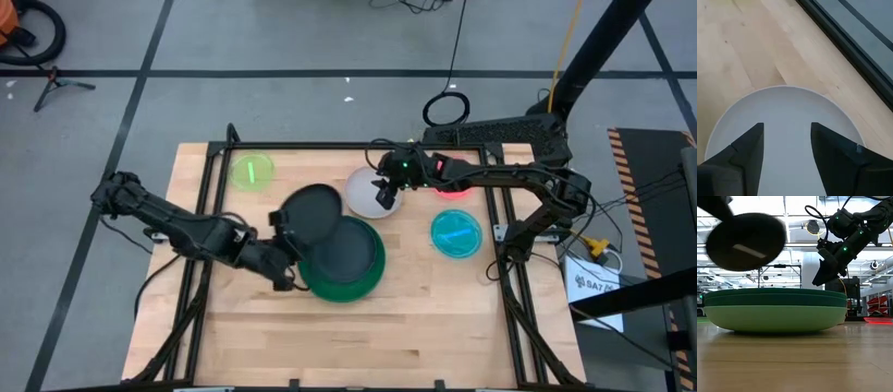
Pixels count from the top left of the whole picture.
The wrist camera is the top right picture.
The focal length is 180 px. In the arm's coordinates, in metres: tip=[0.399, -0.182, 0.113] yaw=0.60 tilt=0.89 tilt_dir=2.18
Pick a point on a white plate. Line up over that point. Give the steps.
White plate: at (785, 120)
Where the gripper would land: (780, 164)
Gap right in the picture: about 0.008 m
Gap up in the picture: about 0.058 m
Picture right, in the arm's axes = (cos(yaw), sin(yaw)) = (cos(0.60), sin(0.60)) = (0.825, 0.565)
Picture up, in the arm's axes = (-sin(yaw), cos(yaw)) = (-0.565, 0.825)
Move = gap right * picture right + gap up * picture up = 0.008 * (0.825, 0.565) + 0.058 * (-0.565, 0.825) = (-0.026, 0.052) m
New position = tip + move = (0.399, -0.182) + (-0.026, 0.052) = (0.373, -0.130) m
Distance to move = sqrt((-0.026)^2 + 0.052^2) = 0.058 m
Lined up before the move (within 0.02 m)? 0.058 >= 0.02, so no
